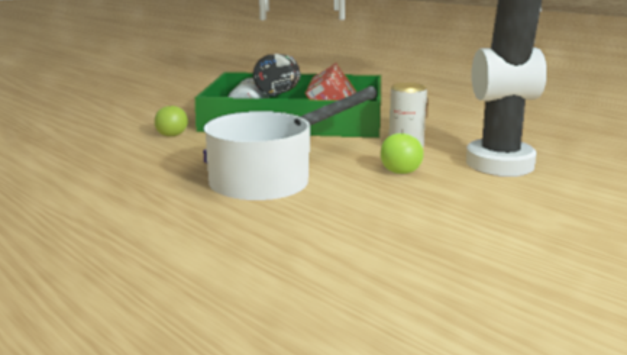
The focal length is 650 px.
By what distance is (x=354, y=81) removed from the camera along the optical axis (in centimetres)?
151.7

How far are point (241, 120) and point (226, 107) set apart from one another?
201 mm

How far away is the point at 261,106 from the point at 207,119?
117 mm

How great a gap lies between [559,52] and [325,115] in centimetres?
139.1

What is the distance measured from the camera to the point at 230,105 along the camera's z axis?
51.38 inches

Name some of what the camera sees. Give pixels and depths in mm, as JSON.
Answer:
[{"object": "jar", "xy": [275, 74], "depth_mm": 1339}, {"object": "pot", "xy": [265, 160], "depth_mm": 981}, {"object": "can", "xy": [407, 109], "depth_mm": 1183}]

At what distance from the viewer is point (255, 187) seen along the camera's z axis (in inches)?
39.21

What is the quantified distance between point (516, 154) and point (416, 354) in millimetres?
554

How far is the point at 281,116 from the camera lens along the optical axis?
1.116m

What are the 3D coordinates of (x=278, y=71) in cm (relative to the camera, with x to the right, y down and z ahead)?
(-7.4, -22.2, 133.7)

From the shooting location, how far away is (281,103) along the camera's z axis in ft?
4.242

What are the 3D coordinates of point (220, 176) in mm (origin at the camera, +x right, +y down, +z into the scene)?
(-147, -3, 1009)

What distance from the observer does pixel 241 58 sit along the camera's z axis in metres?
2.108

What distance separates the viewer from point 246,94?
1357mm

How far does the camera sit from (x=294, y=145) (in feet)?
3.274
